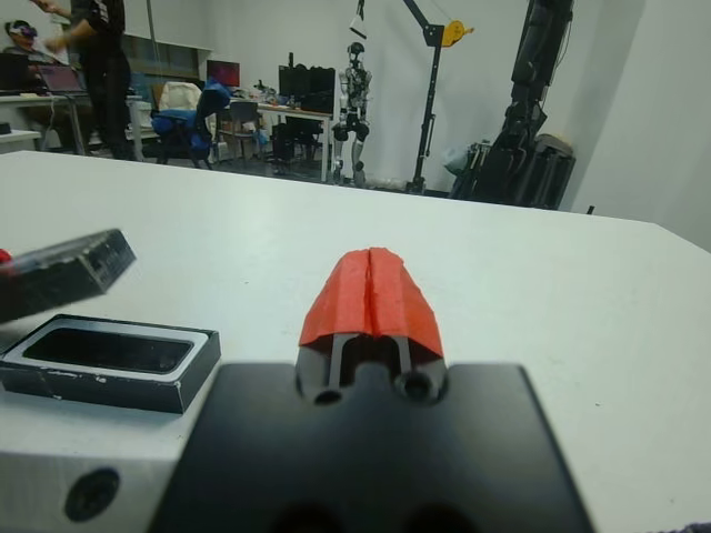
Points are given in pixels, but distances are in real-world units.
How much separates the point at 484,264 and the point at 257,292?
27.4 centimetres

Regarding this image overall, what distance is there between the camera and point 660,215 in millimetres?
2324

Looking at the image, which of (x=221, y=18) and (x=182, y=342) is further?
(x=221, y=18)

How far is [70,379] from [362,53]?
121.61 inches

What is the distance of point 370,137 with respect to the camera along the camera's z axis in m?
3.046

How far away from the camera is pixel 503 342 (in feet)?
0.906

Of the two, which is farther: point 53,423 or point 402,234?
point 402,234

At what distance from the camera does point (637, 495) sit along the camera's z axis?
17.0 cm

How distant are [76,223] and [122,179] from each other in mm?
208

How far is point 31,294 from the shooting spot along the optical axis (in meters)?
0.187

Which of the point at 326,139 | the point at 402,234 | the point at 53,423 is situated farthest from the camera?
the point at 326,139

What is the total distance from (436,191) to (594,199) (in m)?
1.295

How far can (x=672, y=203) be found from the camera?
227.0 centimetres

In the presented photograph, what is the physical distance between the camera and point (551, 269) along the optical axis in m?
0.423

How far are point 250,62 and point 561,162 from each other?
10.214ft

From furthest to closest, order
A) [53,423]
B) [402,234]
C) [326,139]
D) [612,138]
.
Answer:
[326,139] > [612,138] > [402,234] > [53,423]

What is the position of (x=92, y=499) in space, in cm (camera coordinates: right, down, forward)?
(-11.9, 9.2, 14.0)

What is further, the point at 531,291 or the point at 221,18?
the point at 221,18

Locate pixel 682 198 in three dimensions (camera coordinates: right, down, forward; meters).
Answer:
(2.179, -0.620, 2.240)

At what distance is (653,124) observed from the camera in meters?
2.116

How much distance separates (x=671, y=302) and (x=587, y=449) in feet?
1.003

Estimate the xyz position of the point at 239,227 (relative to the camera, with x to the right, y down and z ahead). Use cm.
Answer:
(-16.5, -7.9, 43.0)

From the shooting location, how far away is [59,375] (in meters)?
0.170
